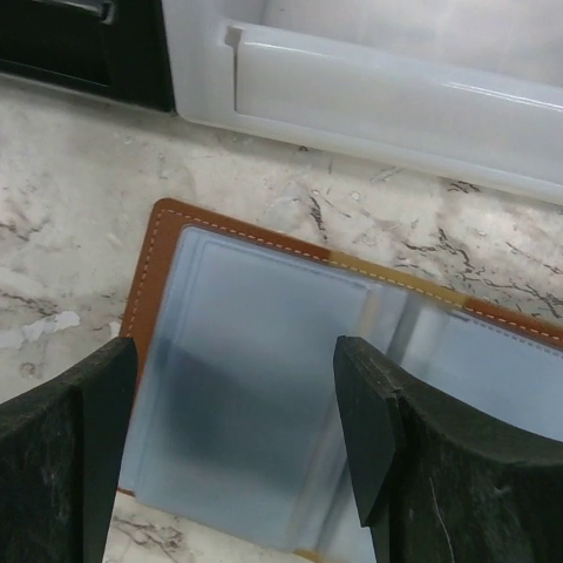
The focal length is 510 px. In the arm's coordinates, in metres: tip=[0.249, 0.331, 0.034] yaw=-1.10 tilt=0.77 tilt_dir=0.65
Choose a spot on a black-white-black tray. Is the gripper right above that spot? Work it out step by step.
Black-white-black tray: at (438, 94)
Spot straight below the gripper: (243, 339)
Gap right in the picture ≈ 0.050 m
Gap up in the picture ≈ 0.063 m
Picture right, in the arm's axes = (cos(yaw), sin(yaw)) = (cos(-1.10), sin(-1.10)) = (0.454, -0.891)
Picture up, in the arm's axes = (-sin(yaw), cos(yaw)) = (0.891, 0.454)
Move = gap right * picture right + gap up * picture up = 0.050 * (0.454, -0.891) + 0.063 * (0.891, 0.454) = (0.079, -0.016) m
Goal = tip + move = (0.249, 0.331) + (0.079, -0.016) = (0.328, 0.315) m
Distance to move = sqrt(0.079^2 + (-0.016)^2) = 0.081 m
Lined up (within 0.02 m)? 0.081 >= 0.02, so no
